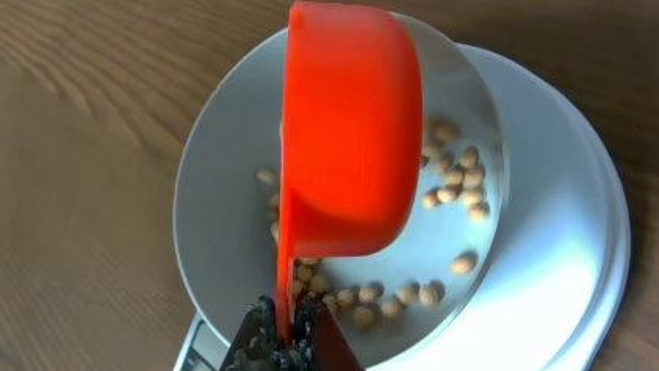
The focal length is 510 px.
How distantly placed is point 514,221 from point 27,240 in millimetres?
360

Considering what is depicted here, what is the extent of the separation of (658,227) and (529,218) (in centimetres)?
5.2

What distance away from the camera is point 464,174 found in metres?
0.177

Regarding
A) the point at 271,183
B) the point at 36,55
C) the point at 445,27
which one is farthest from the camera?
the point at 36,55

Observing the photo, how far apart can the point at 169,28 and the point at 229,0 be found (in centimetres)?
5.4

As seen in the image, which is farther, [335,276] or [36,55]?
[36,55]

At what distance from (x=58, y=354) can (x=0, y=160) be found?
0.202 meters

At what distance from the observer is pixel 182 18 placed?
34.5 cm

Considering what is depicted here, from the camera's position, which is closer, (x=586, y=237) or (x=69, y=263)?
(x=586, y=237)

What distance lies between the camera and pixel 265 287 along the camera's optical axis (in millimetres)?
194

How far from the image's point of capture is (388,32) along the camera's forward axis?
0.345 ft

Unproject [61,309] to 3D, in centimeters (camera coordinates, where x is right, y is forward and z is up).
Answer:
(-18.5, 33.6, -8.6)

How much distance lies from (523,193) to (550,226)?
13 millimetres

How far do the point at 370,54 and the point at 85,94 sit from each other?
1.145 feet

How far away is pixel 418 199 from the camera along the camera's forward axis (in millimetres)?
183

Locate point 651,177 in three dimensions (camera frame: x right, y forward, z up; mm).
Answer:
(114, 193, 3)

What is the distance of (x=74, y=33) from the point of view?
0.413m

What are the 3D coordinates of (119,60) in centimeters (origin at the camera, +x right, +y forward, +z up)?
(-16.0, 36.9, 9.6)

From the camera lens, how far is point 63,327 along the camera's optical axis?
330 millimetres

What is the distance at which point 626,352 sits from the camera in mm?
185

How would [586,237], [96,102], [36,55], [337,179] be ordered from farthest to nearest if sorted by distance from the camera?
[36,55] → [96,102] → [586,237] → [337,179]

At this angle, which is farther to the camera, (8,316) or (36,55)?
(36,55)

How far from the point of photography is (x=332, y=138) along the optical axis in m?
0.094
